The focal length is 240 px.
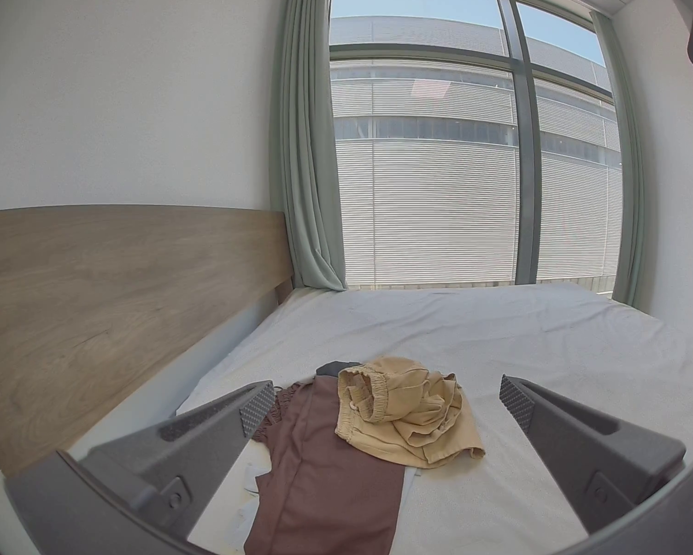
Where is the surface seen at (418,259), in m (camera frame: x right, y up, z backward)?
(0.468, 0.117, -1.515)

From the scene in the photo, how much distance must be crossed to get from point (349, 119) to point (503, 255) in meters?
1.423

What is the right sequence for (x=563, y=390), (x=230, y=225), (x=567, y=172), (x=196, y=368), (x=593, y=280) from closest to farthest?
(x=563, y=390)
(x=196, y=368)
(x=230, y=225)
(x=567, y=172)
(x=593, y=280)

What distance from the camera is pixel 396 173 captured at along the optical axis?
1.413 m

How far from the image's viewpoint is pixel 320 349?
2.576 feet

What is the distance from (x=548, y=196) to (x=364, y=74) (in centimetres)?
153.4

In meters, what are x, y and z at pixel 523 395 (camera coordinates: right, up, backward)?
(0.059, -0.042, -0.063)

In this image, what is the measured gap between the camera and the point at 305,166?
1.265 meters

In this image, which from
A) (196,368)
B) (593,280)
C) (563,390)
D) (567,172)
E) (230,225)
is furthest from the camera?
(593,280)

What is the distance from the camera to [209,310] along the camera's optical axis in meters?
0.726

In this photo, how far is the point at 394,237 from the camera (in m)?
1.497

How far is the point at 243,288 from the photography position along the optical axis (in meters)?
0.934

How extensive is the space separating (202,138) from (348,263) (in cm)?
106.4

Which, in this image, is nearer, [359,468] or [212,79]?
[359,468]

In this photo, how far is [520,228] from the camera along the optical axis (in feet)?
4.589

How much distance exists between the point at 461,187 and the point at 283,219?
1167 mm

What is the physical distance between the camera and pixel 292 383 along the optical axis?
0.610 metres

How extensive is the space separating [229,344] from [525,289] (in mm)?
1621

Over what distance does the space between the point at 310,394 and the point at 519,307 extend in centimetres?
105.7

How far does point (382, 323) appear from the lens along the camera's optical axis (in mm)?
968

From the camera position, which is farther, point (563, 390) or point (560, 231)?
point (560, 231)

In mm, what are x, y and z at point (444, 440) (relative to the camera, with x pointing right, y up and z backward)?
(177, -315, -380)

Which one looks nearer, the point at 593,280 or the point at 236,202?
the point at 236,202
